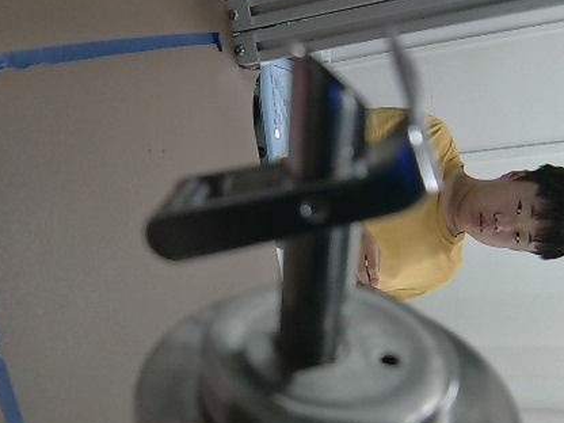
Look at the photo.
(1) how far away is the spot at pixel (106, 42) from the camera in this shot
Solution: 40.0 cm
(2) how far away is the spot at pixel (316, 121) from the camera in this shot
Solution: 12.2 cm
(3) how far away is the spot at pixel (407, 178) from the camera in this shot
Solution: 12.4 cm
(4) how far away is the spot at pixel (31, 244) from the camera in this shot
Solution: 31.7 cm
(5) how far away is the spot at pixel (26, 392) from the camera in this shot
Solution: 30.4 cm
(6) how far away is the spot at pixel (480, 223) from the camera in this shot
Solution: 152.5 cm
